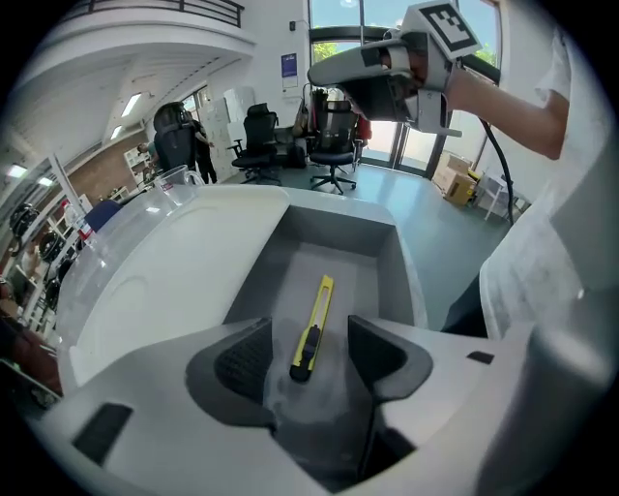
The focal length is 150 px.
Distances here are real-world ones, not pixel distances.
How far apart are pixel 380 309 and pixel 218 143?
385.9cm

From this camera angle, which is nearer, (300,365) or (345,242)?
(300,365)

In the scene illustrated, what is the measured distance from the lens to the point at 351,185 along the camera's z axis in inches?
76.33

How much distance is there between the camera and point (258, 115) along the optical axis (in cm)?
155.4

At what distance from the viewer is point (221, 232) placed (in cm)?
11.0

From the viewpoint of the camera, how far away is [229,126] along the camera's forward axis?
2.176m

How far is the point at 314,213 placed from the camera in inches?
6.09

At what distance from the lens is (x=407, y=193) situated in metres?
1.800

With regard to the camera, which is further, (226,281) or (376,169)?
(376,169)

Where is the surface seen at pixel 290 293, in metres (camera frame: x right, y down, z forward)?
(-0.019, 0.046, 0.145)

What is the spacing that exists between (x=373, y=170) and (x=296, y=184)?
1558mm

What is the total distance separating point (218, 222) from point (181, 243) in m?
0.038

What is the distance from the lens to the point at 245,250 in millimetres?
97

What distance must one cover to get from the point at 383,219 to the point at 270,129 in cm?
228.8

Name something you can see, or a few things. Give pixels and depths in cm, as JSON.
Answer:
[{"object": "box", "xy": [385, 254], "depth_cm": 15.1}, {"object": "utility knife", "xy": [320, 302], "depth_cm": 13.2}]

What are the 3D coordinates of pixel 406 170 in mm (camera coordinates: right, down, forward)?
(1965, -1548, 2414)

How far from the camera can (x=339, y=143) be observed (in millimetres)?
1674

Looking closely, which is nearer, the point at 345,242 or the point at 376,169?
the point at 345,242
